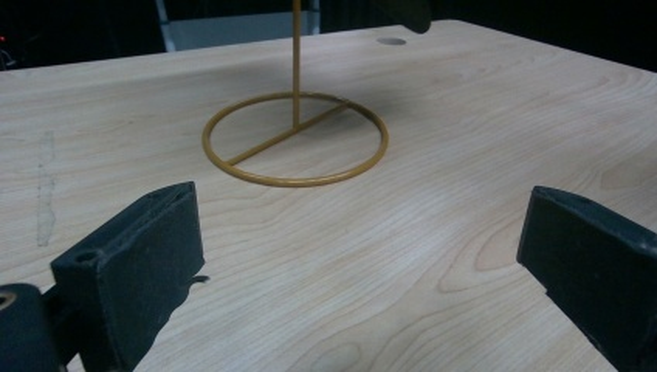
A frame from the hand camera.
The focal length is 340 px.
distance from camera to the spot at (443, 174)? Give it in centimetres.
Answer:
about 25.9 centimetres
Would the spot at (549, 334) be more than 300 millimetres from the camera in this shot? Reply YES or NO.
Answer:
NO
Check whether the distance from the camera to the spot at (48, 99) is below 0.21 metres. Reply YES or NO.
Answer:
NO
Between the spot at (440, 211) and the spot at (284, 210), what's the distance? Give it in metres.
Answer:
about 0.104 metres
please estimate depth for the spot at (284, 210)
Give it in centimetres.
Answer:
about 22.0 centimetres
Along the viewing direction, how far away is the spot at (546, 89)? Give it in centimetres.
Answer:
about 41.5 centimetres
